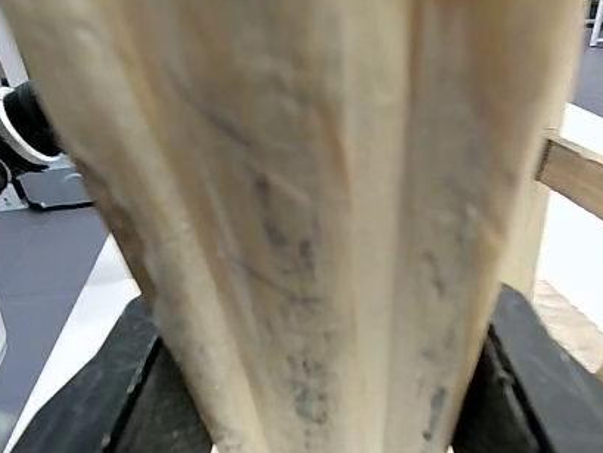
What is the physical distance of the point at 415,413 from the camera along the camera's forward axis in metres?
0.063

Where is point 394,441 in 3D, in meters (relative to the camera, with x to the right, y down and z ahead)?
(0.014, 0.033, 0.066)

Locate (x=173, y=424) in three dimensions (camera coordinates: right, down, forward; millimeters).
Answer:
(-18, 28, 65)

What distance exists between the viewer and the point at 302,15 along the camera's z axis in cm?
3.7

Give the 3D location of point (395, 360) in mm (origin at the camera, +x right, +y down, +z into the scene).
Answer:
(13, 18, 58)

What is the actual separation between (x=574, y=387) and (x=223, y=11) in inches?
2.30

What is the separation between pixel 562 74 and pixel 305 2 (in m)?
0.027

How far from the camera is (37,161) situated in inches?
16.09

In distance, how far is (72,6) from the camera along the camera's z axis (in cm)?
4.0

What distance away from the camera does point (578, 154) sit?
0.689ft

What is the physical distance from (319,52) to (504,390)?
0.047m

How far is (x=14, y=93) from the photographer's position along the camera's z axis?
1.315 ft

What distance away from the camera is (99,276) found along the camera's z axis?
44.4 cm

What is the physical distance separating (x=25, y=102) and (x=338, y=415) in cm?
42.8

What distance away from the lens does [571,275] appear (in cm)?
35.7

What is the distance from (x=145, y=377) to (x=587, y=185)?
210mm

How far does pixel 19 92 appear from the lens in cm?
40.2
